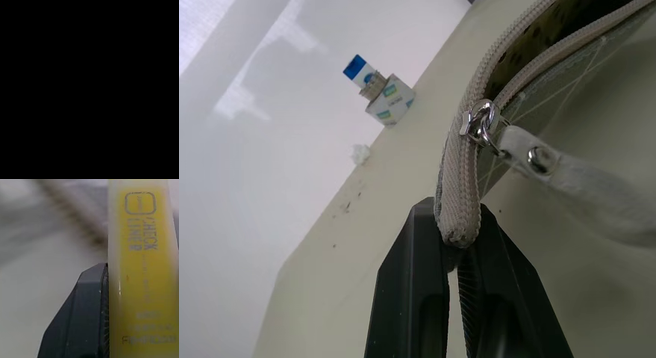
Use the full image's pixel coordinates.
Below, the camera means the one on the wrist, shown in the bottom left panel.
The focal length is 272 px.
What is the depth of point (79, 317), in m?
0.066
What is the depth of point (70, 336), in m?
0.062
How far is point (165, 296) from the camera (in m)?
0.081
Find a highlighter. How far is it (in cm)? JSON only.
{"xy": [143, 243], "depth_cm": 9.0}
